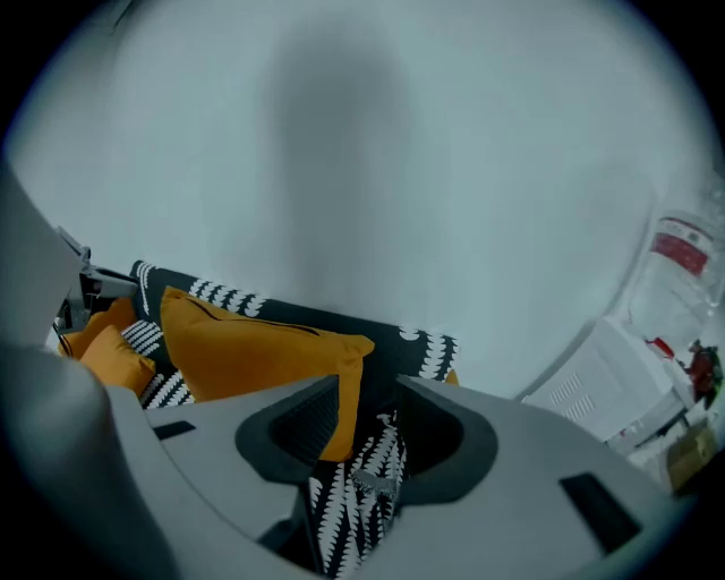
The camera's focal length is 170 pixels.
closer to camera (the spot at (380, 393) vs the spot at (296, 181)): the spot at (296, 181)
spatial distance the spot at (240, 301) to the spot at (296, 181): 0.327 m
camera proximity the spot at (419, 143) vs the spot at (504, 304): the spot at (419, 143)
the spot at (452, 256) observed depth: 0.279 m
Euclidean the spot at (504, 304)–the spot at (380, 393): 0.349 m
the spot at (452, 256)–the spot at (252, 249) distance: 0.418 m
